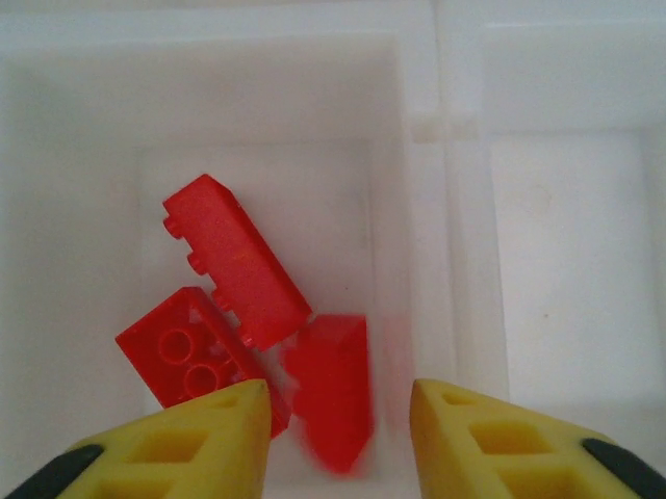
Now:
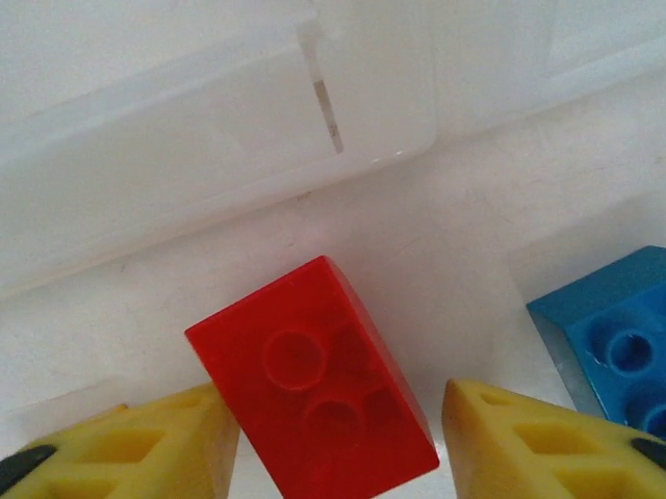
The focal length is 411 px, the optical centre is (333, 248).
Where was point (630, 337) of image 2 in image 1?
out of view
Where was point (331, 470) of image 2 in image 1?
out of view
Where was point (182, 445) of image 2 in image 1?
on the gripper
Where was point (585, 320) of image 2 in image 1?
out of view
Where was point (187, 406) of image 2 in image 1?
on the gripper
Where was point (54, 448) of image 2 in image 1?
on the gripper
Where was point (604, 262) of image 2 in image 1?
out of view
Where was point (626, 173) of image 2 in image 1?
out of view
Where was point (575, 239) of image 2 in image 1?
out of view
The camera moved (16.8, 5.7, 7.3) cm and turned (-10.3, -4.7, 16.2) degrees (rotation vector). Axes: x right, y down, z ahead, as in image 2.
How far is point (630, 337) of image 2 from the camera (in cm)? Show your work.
Match in image 1: out of view, so can't triangulate
Depth by eye ≈ 7.9 cm
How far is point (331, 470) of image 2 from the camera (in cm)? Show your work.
Match in image 1: out of view, so can't triangulate
Depth by eye ≈ 8.0 cm
